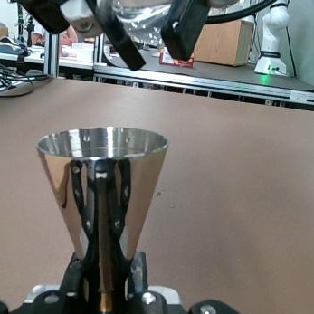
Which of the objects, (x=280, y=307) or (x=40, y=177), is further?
(x=40, y=177)

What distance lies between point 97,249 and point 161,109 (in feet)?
2.759

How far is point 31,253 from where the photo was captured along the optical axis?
0.296 m

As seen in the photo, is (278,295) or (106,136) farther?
(278,295)

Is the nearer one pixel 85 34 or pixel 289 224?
pixel 85 34

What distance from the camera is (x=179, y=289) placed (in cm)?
28.2

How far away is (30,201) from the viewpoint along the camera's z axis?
14.93 inches

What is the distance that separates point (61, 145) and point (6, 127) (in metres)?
0.535

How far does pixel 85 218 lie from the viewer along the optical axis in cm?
10.7

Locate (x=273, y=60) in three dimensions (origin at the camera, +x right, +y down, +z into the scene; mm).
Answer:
(747, -619, 2283)

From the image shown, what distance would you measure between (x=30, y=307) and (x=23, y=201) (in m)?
0.282

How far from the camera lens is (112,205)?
106mm

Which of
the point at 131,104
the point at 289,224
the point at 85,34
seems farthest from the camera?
the point at 131,104

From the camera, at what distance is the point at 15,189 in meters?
0.399

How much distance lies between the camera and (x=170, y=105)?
994 millimetres

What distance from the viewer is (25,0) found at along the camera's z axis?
21.3 centimetres

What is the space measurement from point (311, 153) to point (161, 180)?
366 millimetres

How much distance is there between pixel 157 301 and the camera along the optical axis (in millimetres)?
120

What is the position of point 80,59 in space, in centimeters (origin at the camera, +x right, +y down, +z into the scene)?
(-42.2, -53.5, 186.9)

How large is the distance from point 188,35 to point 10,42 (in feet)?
6.627

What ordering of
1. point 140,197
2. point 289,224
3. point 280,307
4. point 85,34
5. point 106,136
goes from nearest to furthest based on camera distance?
point 140,197, point 106,136, point 85,34, point 280,307, point 289,224

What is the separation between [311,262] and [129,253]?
0.281 meters

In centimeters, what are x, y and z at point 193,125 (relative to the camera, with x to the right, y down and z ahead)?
(8.0, -7.2, 80.0)
